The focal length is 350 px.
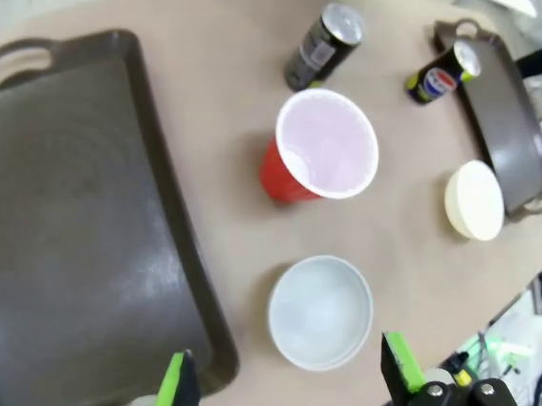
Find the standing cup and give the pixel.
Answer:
[322, 154]

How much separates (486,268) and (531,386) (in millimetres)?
522

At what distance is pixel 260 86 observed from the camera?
1.244ft

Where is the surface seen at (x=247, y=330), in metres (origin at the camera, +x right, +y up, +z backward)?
(-0.024, -0.130, -0.337)

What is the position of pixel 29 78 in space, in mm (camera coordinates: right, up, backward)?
(-246, 130, -278)

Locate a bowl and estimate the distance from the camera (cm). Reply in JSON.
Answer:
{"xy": [321, 311], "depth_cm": 35.5}

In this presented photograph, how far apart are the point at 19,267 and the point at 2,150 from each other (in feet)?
0.373

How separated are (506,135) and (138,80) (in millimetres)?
592

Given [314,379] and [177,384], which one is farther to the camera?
[314,379]

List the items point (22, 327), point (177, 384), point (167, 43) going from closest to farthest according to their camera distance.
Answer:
point (177, 384) < point (22, 327) < point (167, 43)

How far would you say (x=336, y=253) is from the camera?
1.237 ft

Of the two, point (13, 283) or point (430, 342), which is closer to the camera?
point (13, 283)

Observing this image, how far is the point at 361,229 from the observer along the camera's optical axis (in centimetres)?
39.4

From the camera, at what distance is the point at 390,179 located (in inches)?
16.55

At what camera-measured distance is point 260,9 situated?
40.0 cm

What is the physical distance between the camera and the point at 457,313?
43.0 cm

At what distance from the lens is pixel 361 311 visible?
0.364 m

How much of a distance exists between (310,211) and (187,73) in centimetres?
20.1

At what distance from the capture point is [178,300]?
1.031 feet
